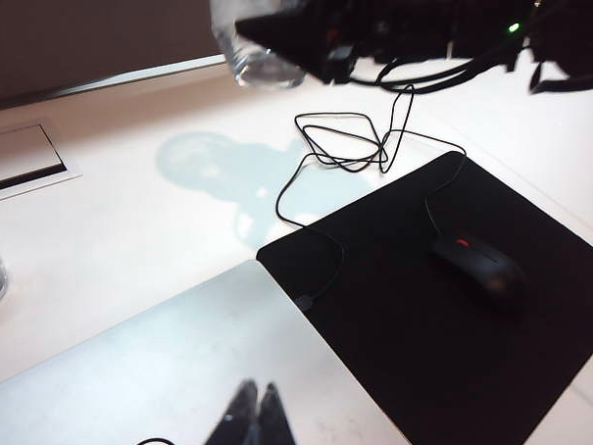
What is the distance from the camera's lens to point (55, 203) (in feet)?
1.571

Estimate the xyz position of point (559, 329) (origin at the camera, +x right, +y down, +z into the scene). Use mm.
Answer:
(272, 111, 459)

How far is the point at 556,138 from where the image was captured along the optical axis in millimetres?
719

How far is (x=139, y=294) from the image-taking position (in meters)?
0.420

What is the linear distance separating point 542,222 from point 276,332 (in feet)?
1.277

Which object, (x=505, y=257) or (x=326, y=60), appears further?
(x=505, y=257)

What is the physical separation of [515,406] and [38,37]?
635 millimetres

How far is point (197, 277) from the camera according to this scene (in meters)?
0.441

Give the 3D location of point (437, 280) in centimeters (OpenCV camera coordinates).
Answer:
(15.2, 6.3, 47.8)

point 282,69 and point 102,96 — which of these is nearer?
point 282,69

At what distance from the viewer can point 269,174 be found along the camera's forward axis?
22.00 inches

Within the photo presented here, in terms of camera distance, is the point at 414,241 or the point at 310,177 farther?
the point at 310,177

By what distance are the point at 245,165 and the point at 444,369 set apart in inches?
12.90

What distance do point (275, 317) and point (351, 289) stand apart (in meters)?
0.091

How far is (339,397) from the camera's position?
1.189ft

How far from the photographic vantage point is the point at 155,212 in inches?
19.29

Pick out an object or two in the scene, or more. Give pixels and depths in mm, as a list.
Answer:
- laptop lid [129,377]: 349 mm

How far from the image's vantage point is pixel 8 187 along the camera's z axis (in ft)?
1.585
